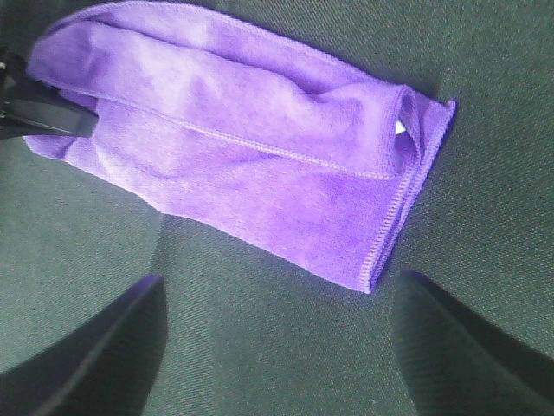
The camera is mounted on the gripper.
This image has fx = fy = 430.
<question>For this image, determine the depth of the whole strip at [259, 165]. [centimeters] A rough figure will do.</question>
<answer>27 cm</answer>
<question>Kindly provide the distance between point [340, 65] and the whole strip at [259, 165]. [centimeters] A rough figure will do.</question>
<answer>8 cm</answer>
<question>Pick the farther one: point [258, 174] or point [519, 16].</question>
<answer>point [258, 174]</answer>
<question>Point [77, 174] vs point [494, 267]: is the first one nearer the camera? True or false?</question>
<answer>false</answer>
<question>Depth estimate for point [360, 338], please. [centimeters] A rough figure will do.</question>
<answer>27 cm</answer>
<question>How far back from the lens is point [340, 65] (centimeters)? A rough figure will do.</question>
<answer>26 cm</answer>
